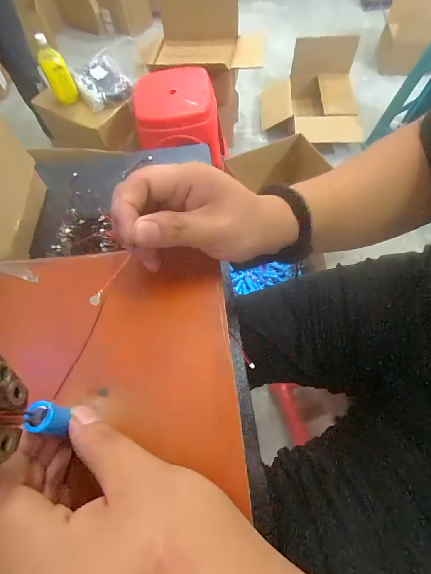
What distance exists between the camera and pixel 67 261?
0.230 meters

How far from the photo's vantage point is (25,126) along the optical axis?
1346mm

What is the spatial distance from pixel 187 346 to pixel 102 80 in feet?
3.926

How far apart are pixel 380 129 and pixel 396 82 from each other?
0.539 meters

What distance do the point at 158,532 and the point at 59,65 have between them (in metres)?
1.277

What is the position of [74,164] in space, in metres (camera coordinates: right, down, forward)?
(-0.421, -0.366, 0.836)

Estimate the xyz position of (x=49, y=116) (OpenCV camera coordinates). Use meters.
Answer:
(-0.627, -0.643, 1.058)

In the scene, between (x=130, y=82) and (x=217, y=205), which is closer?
(x=217, y=205)

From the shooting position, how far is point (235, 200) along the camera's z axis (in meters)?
0.192

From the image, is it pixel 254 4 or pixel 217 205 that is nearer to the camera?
pixel 217 205

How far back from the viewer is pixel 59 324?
0.716 feet

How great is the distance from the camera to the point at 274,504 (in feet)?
1.219

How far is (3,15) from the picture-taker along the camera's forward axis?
0.967 meters

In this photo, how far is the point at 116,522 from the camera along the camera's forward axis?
107mm

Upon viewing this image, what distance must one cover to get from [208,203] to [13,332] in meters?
0.174

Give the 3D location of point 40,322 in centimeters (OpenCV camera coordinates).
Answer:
(-13.5, 2.8, 21.6)

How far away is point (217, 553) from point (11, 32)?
61.73 inches

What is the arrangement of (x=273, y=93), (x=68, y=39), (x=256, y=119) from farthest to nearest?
(x=68, y=39)
(x=256, y=119)
(x=273, y=93)

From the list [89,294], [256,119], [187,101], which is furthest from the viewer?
[256,119]

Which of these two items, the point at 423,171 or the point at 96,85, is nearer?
the point at 423,171

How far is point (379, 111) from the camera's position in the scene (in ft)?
5.044

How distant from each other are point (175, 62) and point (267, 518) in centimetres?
153.5

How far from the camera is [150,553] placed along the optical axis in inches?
3.98
